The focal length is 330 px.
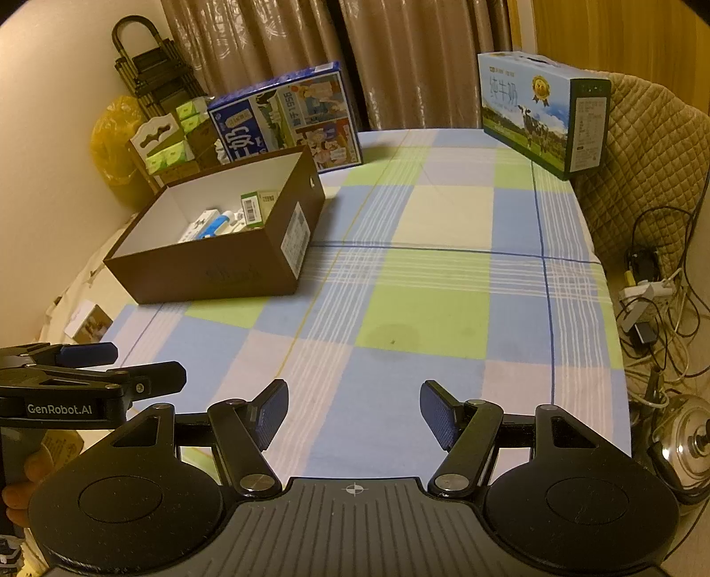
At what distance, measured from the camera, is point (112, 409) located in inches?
4.64

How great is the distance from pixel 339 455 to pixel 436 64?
1.68 metres

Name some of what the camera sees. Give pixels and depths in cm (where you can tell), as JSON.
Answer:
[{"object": "quilted chair", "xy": [652, 151]}, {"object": "power strip", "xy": [648, 293]}, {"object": "green barcoded carton", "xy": [252, 210], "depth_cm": 47.7}, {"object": "blue milk carton case", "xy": [289, 118], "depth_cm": 57.3}, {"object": "brown open shoebox", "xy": [222, 271], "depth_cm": 43.3}]

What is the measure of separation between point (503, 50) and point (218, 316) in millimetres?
1513

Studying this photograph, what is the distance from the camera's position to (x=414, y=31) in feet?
3.65

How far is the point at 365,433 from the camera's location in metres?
0.30

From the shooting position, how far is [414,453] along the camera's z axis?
0.919 ft

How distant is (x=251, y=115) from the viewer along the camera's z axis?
0.56 m

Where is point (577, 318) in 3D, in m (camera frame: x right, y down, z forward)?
(0.261, 0.014, 0.325)

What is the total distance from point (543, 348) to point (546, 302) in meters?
0.07

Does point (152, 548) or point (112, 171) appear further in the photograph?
point (112, 171)

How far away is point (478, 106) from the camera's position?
127.5 centimetres

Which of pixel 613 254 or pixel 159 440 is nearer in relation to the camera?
pixel 159 440

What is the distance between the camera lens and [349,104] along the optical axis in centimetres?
56.3

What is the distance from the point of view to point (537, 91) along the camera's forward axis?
43.4 cm

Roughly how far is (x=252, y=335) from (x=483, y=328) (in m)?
0.29

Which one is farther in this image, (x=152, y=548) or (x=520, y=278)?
(x=520, y=278)

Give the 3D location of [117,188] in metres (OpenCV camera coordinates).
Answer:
(-1.348, -0.670, 1.449)
